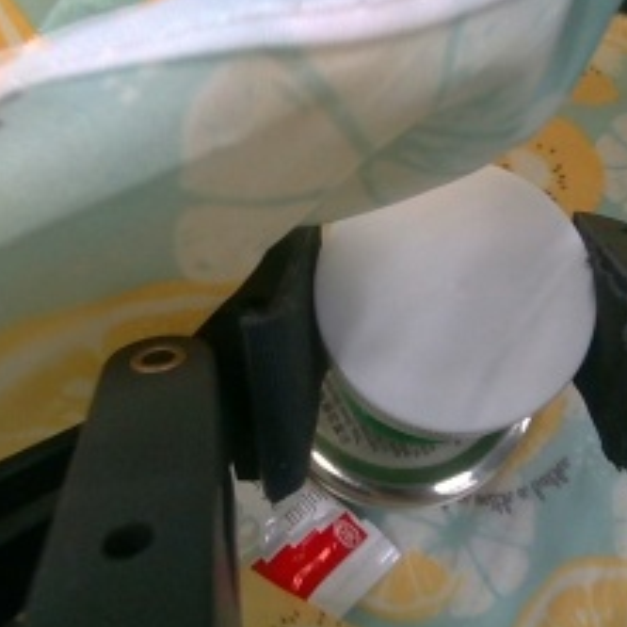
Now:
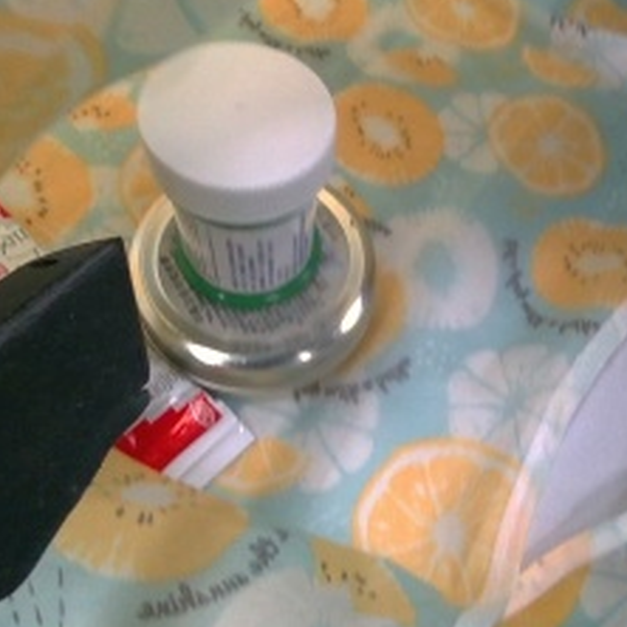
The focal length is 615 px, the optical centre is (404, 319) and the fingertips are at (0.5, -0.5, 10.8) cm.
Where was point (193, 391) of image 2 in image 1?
[336, 512]
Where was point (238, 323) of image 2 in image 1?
[393, 448]
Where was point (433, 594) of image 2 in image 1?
out of view
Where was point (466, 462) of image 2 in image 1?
out of view
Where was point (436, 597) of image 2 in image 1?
out of view
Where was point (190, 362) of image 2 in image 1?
[332, 479]
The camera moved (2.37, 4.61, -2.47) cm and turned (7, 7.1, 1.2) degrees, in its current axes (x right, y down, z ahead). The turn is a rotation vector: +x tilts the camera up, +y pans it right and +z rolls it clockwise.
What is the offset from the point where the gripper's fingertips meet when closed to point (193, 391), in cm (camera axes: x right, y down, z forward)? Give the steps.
Same point in image 1: (336, 512)
Lens distortion: small
Without the rotation = (336, 512) rotated by (-7, -7.1, -1.2) degrees = (257, 606)
Parallax in y = 606 - 391 = 215 px
Pixels from centre = 606 - 319 = 287 px
Depth = (focal length * move down - pixels from centre * move ahead) / parallax = (615 * 4.61 - 287 * (-2.47)) / 215 = (2835.15 - (-708.89)) / 215 = 3544.04 / 215 = 16.5 cm
Right of the camera = (x - centre x) * depth / focal length = (193 - 404) * 16.5 / 615 = -5.7 cm
Down from the camera = (y - centre y) * depth / focal length = (391 - 319) * 16.5 / 615 = 1.9 cm
Offset = (right, down, depth) - fingertips = (-5.7, 1.9, 16.5) - (0.5, -0.5, 10.8) = (-6.2, 2.4, 5.7) cm
If I closed now, would that point be between the fingertips? no
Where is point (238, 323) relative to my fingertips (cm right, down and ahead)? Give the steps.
Same point in image 1: (393, 448)
Lens distortion: small
Without the rotation = (393, 448) rotated by (-7, -7.1, -1.2) degrees = (318, 532)
Parallax in y = 532 - 323 = 209 px
Pixels from centre = 532 - 319 = 213 px
Depth = (focal length * move down - pixels from centre * move ahead) / parallax = (615 * 4.61 - 213 * (-2.47)) / 209 = (2835.15 - (-526.11)) / 209 = 3361.26 / 209 = 16.1 cm
Right of the camera = (x - centre x) * depth / focal length = (238 - 404) * 16.1 / 615 = -4.3 cm
Down from the camera = (y - centre y) * depth / focal length = (323 - 319) * 16.1 / 615 = 0.1 cm
Offset = (right, down, depth) - fingertips = (-4.3, 0.1, 16.1) - (0.5, -0.5, 10.8) = (-4.8, 0.6, 5.3) cm
If I closed now, would that point be between the fingertips? no
